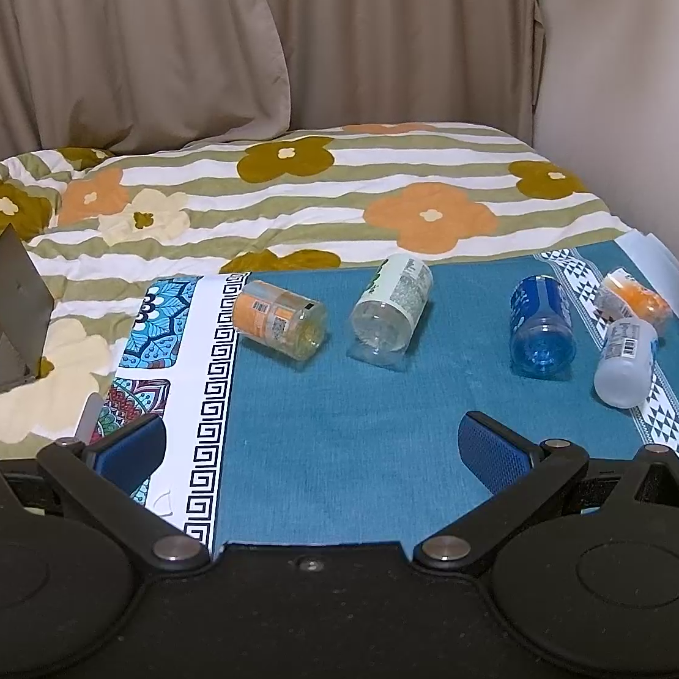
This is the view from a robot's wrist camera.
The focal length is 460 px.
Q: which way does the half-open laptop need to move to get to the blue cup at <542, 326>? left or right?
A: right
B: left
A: A
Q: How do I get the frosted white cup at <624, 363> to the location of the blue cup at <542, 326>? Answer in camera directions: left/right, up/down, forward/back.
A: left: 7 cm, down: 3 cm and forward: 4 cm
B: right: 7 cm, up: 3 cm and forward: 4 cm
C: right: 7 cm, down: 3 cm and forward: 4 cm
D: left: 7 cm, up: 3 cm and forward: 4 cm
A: D
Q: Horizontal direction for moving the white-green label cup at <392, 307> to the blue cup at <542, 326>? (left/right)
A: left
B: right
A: B
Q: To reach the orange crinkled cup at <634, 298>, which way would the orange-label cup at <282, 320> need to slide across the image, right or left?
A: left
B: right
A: B
